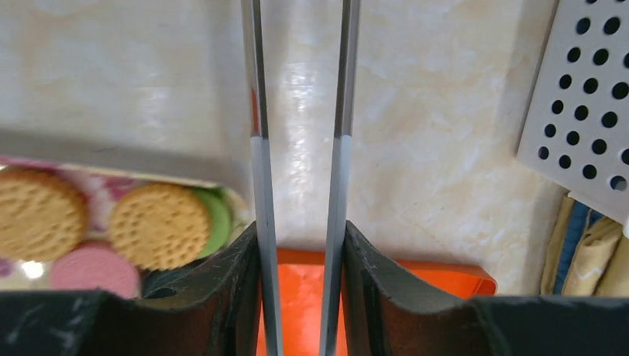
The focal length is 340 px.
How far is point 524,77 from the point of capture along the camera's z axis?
216 millimetres

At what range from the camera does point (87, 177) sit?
0.554 feet

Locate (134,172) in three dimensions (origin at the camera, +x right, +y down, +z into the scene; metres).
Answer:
(-0.089, -0.002, 0.163)

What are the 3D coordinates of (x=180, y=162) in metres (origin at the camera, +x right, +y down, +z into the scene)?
(-0.073, -0.008, 0.182)

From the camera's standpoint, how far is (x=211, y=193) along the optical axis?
17.7 cm

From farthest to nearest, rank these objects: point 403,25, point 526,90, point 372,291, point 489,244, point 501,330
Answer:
point 489,244 → point 526,90 → point 403,25 → point 372,291 → point 501,330

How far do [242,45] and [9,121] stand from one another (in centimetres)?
11.4

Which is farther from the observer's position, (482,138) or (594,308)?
(482,138)

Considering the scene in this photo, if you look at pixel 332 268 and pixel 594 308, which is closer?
pixel 594 308

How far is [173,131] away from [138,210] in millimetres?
43

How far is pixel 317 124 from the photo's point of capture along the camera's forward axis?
19.3cm

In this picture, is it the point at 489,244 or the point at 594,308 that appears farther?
the point at 489,244

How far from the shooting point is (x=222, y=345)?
0.067 metres

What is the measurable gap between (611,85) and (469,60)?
71mm

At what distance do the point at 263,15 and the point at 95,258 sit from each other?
0.156 m

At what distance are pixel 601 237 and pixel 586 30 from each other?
5.84 inches

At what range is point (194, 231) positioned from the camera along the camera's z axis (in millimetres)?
174

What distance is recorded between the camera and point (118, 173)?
0.160 metres

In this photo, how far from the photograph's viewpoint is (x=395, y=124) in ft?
0.675

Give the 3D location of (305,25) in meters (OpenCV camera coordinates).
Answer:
(-0.005, -0.077, 0.170)

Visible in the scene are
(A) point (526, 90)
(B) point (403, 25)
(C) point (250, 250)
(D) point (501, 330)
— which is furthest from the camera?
(A) point (526, 90)

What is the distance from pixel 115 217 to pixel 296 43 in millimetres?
125

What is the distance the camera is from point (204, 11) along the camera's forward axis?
15.6 centimetres
